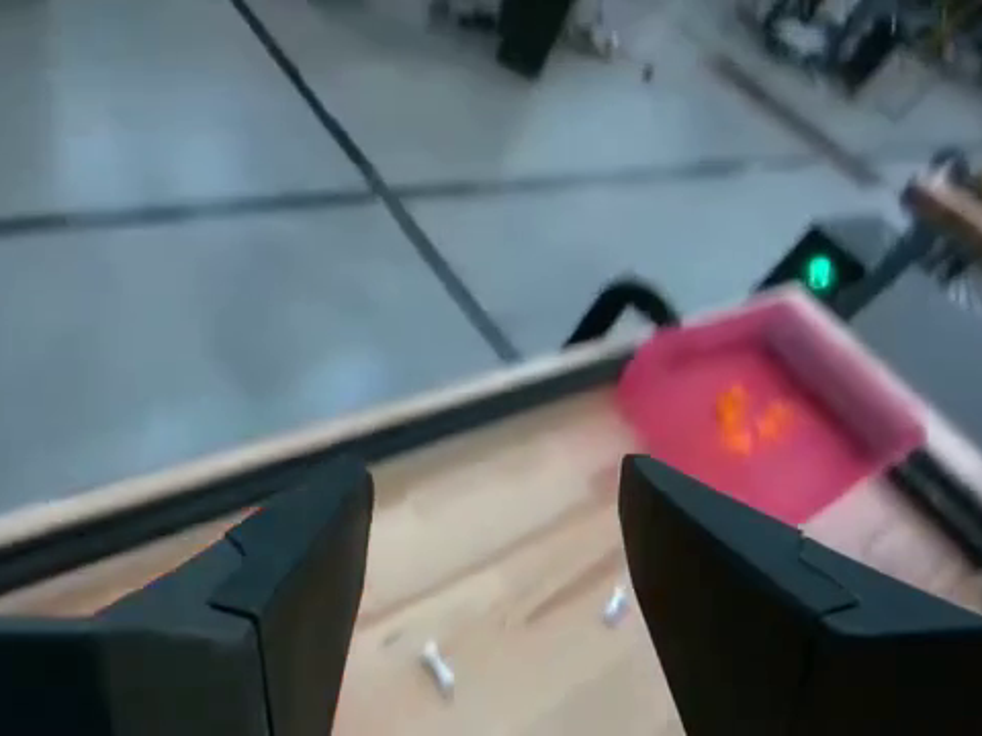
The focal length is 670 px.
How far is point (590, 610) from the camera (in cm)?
44.2
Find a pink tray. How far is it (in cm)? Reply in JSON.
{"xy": [762, 348], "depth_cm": 71.6}
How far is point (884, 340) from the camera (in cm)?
149.7
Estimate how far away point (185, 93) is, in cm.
228.2
